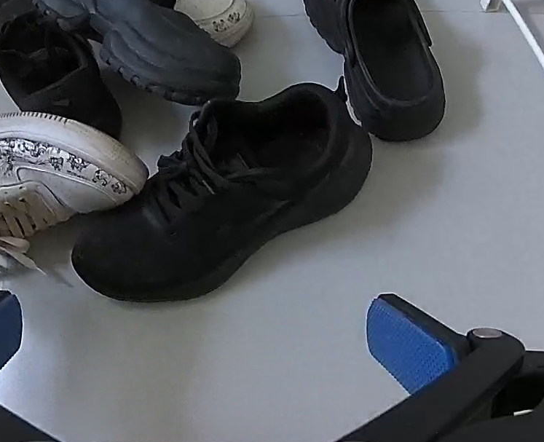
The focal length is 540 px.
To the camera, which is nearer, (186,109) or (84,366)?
(84,366)

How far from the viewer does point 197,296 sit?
48.4 cm

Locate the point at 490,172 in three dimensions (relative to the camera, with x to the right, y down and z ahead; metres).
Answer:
(0.224, -0.045, 0.520)

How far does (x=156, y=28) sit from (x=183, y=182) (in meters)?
0.163

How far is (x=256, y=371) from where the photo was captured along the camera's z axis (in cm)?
46.7

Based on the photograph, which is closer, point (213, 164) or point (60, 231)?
point (213, 164)

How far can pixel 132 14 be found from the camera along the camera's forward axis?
48.9 cm

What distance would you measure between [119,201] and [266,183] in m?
0.133

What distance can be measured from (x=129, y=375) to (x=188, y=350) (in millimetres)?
60

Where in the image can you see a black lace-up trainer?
[228, 187]

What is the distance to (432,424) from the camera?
66mm

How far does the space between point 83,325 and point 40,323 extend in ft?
0.157

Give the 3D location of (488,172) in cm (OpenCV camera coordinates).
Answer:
(22.2, -4.5, 52.0)

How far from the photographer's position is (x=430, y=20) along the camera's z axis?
60.3cm

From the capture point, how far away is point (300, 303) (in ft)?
1.599

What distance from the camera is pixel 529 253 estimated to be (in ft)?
1.585

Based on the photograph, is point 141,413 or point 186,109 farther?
point 186,109

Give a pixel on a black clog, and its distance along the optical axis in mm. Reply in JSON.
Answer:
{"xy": [133, 27], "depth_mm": 489}

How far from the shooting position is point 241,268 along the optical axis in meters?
0.506
